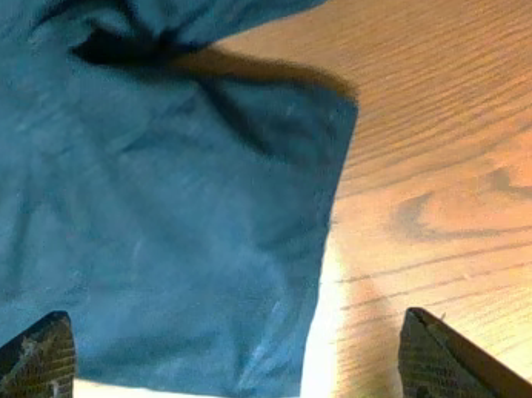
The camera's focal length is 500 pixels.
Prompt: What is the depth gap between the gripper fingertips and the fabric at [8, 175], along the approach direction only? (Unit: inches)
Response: approx. 10.6 in

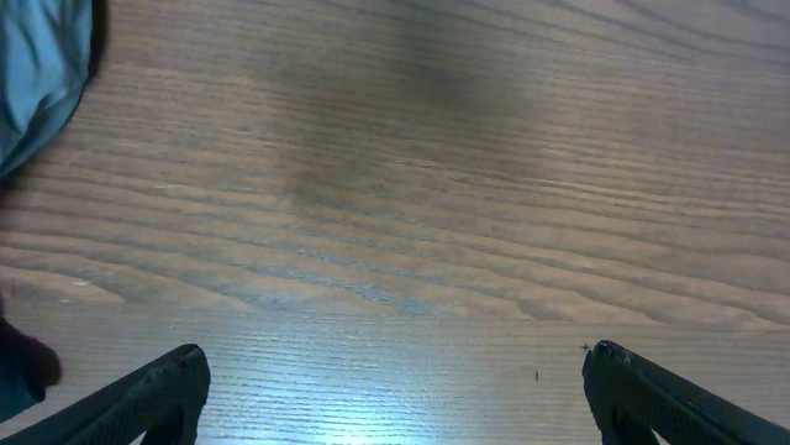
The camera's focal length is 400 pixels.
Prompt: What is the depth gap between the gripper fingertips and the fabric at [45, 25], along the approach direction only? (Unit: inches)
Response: approx. 6.0 in

